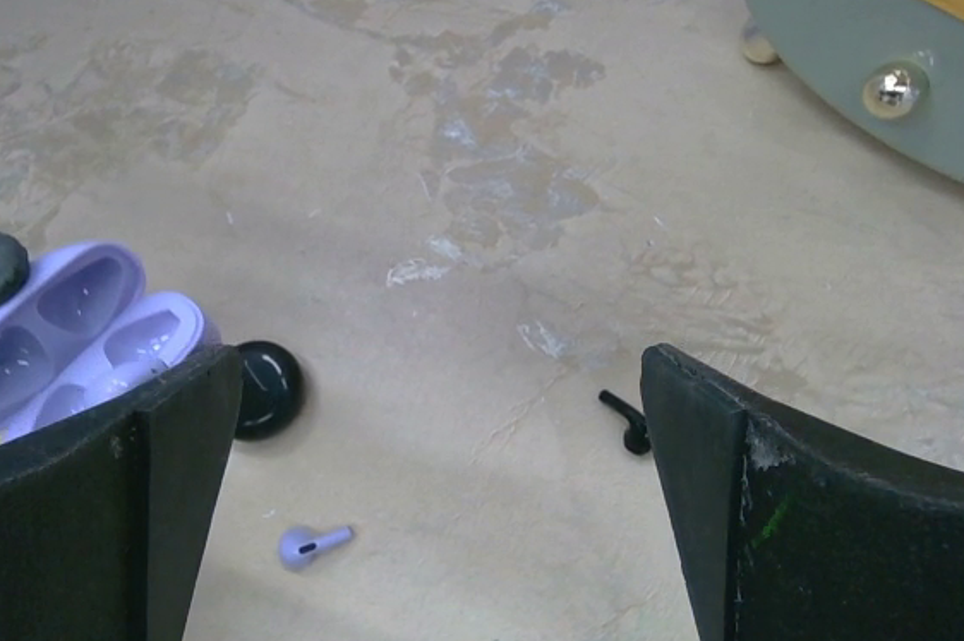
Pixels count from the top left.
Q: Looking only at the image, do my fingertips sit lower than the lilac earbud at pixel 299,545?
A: no
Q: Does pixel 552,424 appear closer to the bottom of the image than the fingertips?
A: yes
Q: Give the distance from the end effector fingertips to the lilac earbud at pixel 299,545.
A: roughly 18.3 centimeters
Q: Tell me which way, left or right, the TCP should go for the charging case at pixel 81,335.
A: left
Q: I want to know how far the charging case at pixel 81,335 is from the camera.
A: roughly 14.3 centimeters
